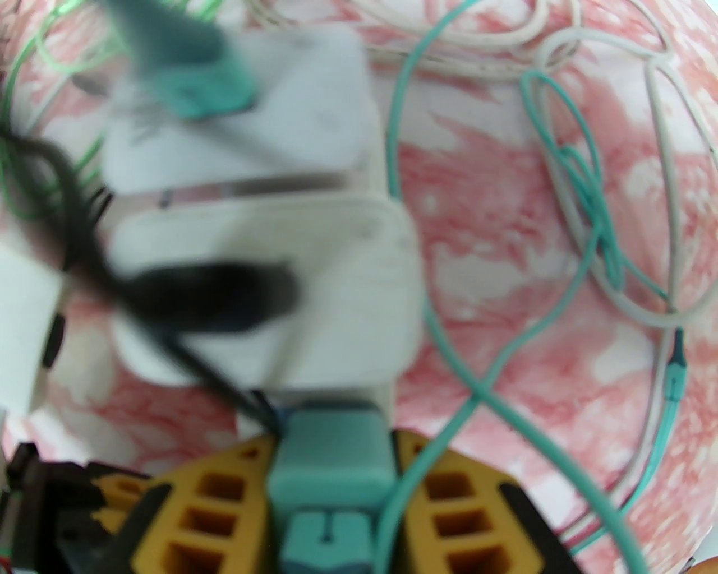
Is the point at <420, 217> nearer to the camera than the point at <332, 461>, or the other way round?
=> The closer one is the point at <332, 461>.
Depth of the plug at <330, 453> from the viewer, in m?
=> Around 0.067 m.
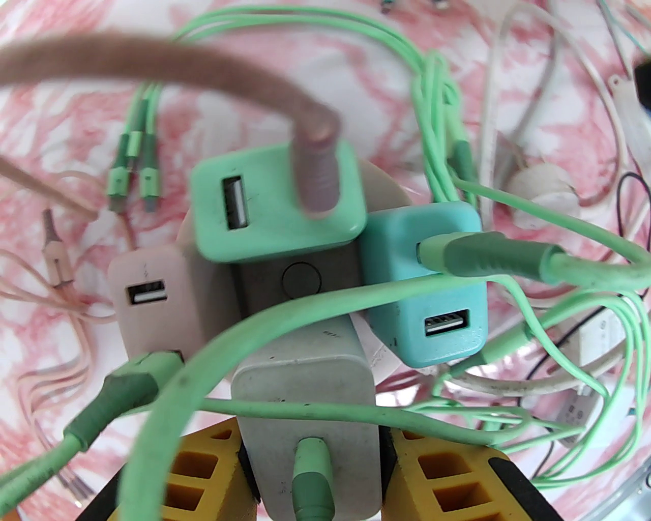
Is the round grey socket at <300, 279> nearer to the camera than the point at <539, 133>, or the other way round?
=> The closer one is the round grey socket at <300, 279>.
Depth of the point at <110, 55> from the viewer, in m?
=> Around 0.141 m.
